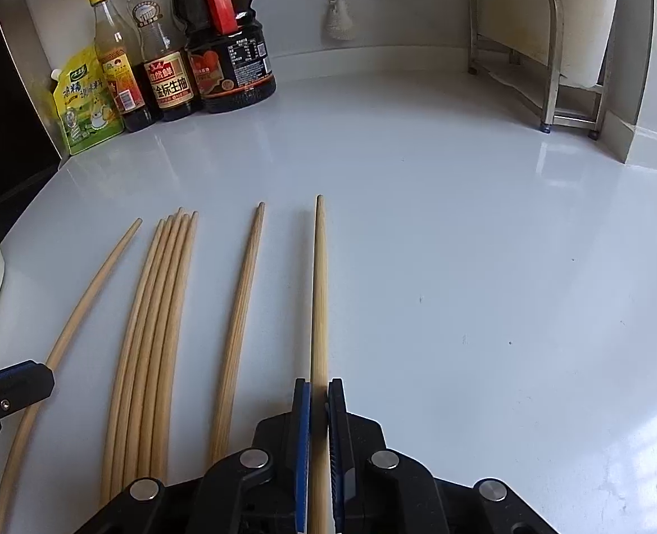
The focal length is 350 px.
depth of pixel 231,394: 13.9 centimetres
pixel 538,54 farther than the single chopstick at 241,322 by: 9.3 centimetres
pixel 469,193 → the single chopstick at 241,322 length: 16.8 centimetres
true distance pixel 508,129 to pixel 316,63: 29.2 centimetres
